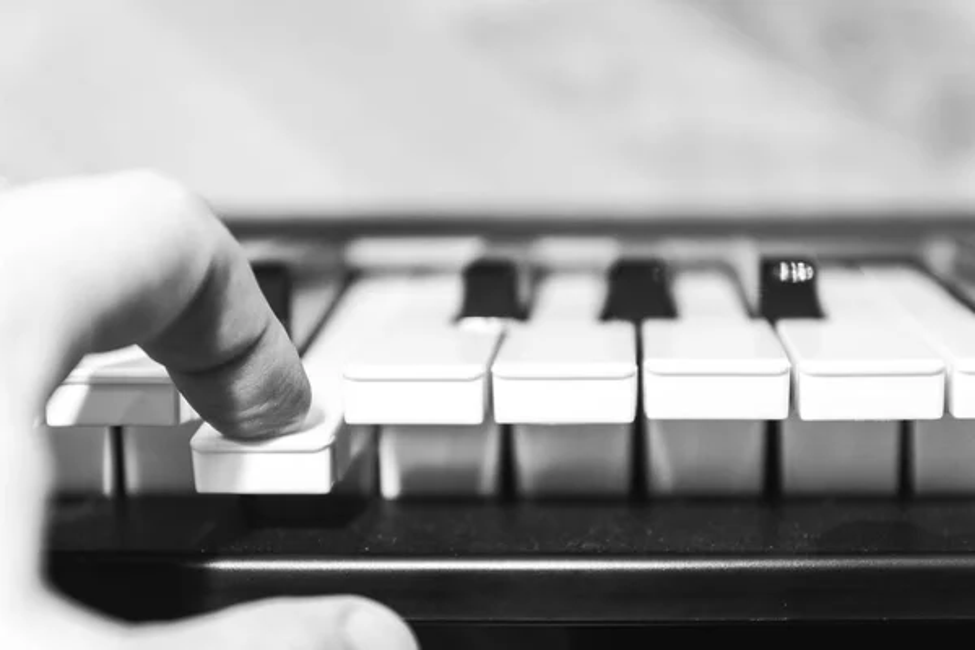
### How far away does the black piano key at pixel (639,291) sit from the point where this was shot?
Around 0.368 metres

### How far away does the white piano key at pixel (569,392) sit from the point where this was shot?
Around 0.329 metres

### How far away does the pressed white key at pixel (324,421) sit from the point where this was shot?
Around 0.331 metres

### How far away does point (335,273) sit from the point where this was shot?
Around 0.396 metres

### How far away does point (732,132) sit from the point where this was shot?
Around 0.382 metres

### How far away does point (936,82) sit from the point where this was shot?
Around 0.375 metres

